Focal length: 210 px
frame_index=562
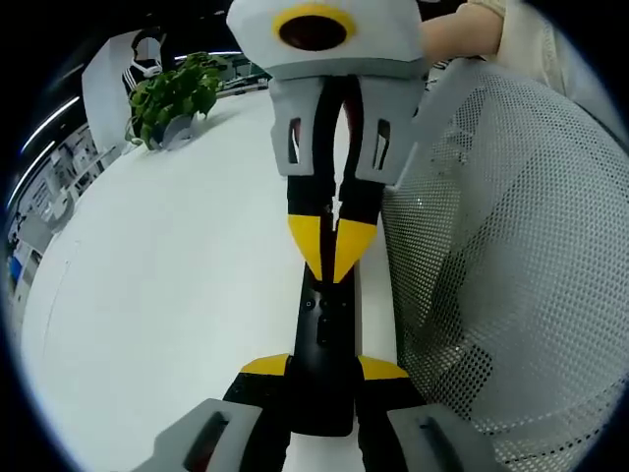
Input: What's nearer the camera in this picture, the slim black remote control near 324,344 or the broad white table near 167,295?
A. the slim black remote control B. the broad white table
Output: A
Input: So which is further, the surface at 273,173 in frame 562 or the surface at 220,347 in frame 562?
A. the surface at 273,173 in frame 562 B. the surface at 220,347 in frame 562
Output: A
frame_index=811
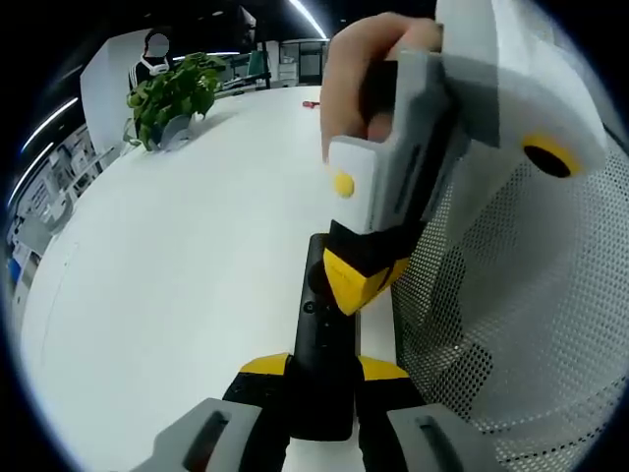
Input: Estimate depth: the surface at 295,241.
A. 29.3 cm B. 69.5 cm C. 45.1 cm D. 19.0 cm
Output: D
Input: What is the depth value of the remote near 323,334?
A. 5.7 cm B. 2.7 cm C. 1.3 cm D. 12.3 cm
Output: D
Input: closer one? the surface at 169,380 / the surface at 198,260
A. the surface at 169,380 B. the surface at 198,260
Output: A
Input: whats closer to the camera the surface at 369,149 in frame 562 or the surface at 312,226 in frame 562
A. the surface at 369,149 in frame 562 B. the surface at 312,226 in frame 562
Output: A
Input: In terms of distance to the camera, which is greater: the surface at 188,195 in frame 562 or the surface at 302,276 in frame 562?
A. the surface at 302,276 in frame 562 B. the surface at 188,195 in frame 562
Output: B
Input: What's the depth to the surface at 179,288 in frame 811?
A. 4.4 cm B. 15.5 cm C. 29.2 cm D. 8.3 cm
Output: B
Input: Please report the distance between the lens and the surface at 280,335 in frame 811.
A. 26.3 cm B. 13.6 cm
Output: B
